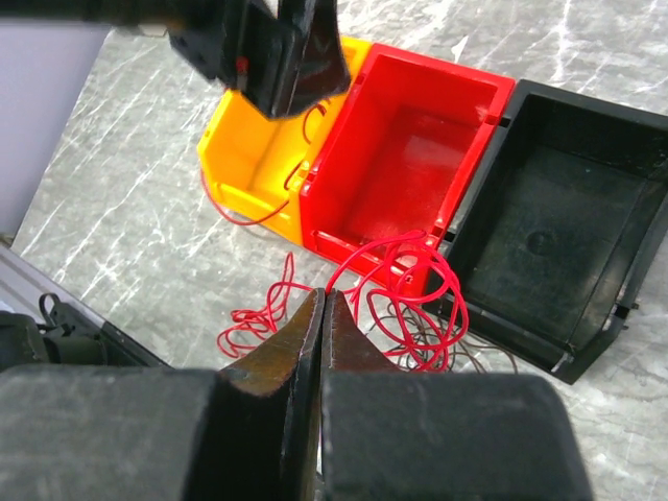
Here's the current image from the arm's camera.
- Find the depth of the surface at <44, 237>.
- 0.563m.
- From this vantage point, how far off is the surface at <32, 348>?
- 0.383m, roughly.
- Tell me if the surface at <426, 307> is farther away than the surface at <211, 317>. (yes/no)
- no
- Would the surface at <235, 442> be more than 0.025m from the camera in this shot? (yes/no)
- yes
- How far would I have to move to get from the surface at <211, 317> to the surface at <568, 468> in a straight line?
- Approximately 0.445m.
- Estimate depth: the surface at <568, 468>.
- The camera is 0.029m from the surface at <568, 468>.
